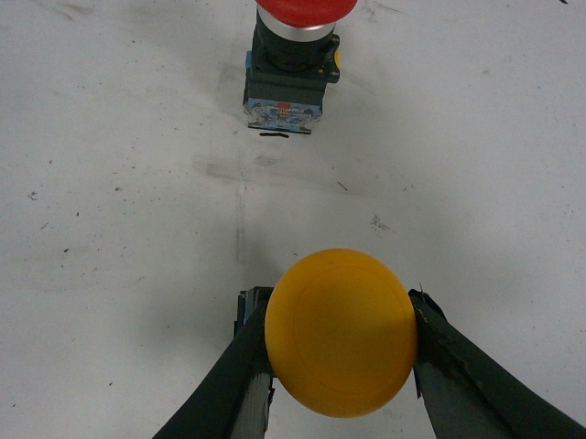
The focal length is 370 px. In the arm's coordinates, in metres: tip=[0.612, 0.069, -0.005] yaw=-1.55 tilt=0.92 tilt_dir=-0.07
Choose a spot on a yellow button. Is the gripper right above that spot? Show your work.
Yellow button: at (341, 329)
Spot straight below the gripper: (322, 305)
Offset right in the image ≈ 0.001 m
Offset up in the image ≈ -0.009 m
Image right, in the arm's axes = (cos(yaw), sin(yaw)) = (cos(-1.55), sin(-1.55)) = (0.021, -1.000)
Image up, in the arm's axes = (-sin(yaw), cos(yaw)) = (1.000, 0.021)
Move = offset right × image right + offset up × image up = 0.001 × (0.021, -1.000) + (-0.009) × (1.000, 0.021) = (-0.009, -0.001) m
New position = tip + move = (0.612, 0.069) + (-0.009, -0.001) = (0.603, 0.068) m
Length of the move = √((-0.009)² + (-0.001)²) = 0.009 m
Lined up (within 0.02 m)? 0.009 < 0.02, so yes
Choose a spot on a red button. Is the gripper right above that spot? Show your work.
Red button: at (308, 16)
Spot straight below the gripper: (322, 305)
Offset right in the image ≈ -0.007 m
Offset up in the image ≈ 0.090 m
Image right, in the arm's axes = (cos(yaw), sin(yaw)) = (cos(-1.55), sin(-1.55)) = (0.021, -1.000)
Image up, in the arm's axes = (-sin(yaw), cos(yaw)) = (1.000, 0.021)
Move = offset right × image right + offset up × image up = -0.007 × (0.021, -1.000) + 0.090 × (1.000, 0.021) = (0.090, 0.009) m
New position = tip + move = (0.612, 0.069) + (0.090, 0.009) = (0.702, 0.078) m
Length of the move = √(0.090² + 0.009²) = 0.090 m
Lined up (within 0.02 m)? 0.090 ≥ 0.02, so no
